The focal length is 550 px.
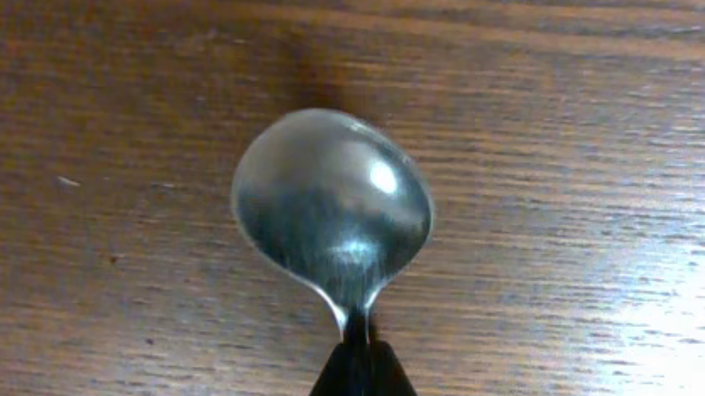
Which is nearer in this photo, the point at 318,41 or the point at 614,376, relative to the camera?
the point at 318,41

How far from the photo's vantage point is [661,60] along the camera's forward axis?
0.075 metres

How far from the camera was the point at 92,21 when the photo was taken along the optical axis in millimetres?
78

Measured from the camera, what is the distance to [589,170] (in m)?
0.082

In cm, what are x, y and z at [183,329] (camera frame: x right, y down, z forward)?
(-3.0, 2.3, 9.9)

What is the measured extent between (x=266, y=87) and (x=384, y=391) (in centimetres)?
4.6

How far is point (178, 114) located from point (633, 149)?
0.068m

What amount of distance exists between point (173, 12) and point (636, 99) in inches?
2.65

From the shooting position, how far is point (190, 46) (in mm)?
78

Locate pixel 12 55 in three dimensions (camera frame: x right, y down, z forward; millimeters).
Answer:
(-50, -21, 80)

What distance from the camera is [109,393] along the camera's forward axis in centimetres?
10.6

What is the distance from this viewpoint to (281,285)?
9.4cm

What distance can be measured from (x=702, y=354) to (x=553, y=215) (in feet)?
0.130

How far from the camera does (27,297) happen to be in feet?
0.321

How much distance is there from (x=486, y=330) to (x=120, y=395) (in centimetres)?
6.9

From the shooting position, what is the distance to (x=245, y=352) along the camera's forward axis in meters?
0.100

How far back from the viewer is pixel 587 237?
0.285 feet

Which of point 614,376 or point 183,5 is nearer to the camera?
point 183,5

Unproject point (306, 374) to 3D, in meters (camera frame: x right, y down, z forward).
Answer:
(-0.008, 0.032, 0.101)

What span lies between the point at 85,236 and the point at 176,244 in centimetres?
1.5
